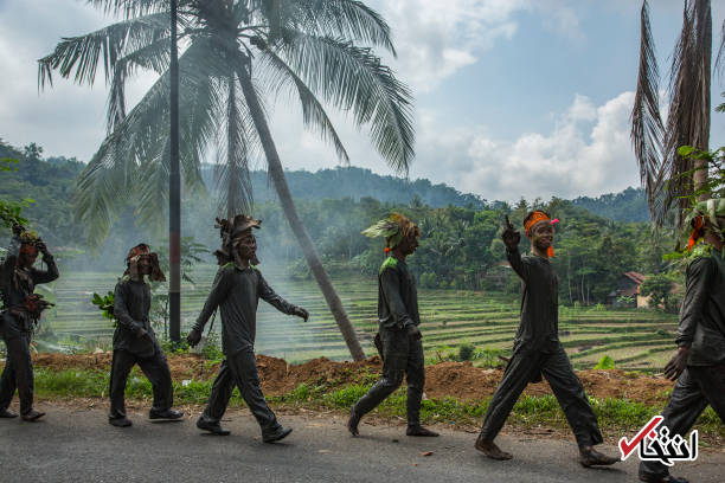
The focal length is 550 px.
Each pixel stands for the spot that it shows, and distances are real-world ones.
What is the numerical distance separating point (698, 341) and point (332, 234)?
21.5 meters

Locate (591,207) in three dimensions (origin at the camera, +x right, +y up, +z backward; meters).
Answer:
(28.25, 4.16, -67.62)

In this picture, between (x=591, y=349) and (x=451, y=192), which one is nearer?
(x=591, y=349)

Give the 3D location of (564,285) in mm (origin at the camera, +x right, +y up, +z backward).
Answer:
(9546, -2100, -25938)

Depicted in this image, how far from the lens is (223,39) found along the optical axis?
1012 centimetres

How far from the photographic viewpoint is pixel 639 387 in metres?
5.83

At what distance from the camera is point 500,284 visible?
92.0 ft

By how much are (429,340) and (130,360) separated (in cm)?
1960

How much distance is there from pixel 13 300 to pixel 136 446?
87.3 inches

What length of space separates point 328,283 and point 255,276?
4.55m

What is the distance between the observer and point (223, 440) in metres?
4.75

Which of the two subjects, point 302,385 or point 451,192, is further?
point 451,192

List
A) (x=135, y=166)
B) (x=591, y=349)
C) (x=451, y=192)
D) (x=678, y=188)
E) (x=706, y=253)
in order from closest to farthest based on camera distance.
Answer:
(x=706, y=253) < (x=678, y=188) < (x=135, y=166) < (x=591, y=349) < (x=451, y=192)

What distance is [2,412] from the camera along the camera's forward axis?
5.58 meters

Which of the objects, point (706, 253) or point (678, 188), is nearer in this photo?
point (706, 253)

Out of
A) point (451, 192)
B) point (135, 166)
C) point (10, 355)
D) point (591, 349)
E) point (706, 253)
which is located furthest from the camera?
point (451, 192)

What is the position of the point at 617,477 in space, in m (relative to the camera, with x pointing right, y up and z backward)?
(1.73, -1.60, -3.71)

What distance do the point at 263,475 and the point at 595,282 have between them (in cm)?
2415

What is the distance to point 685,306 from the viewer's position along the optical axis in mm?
3658

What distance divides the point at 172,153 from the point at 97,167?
8.41ft

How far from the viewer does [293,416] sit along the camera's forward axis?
223 inches

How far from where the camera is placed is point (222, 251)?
5.07m

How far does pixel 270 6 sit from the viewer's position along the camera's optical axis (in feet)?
29.2
